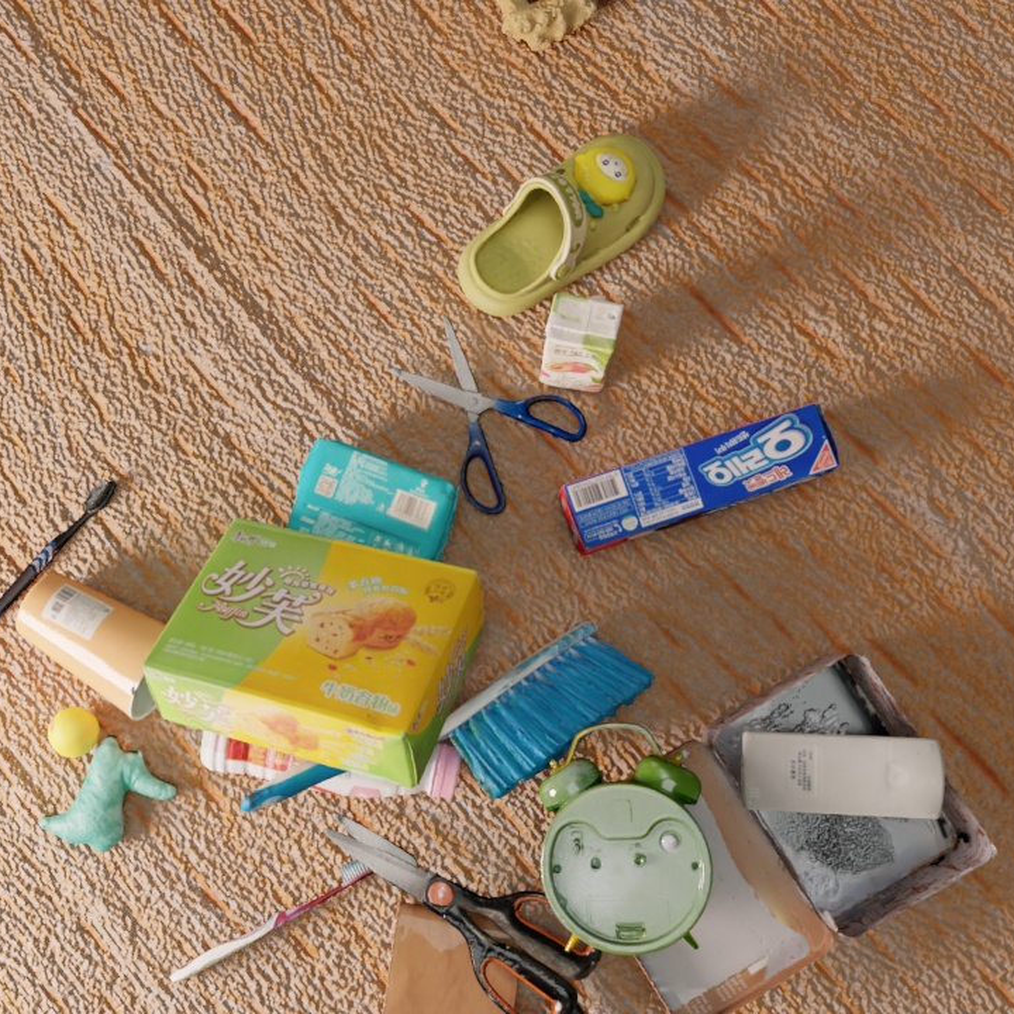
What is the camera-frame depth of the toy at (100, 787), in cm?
103.0
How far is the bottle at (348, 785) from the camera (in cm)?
100.2
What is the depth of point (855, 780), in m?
0.899
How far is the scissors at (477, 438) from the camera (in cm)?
105.1
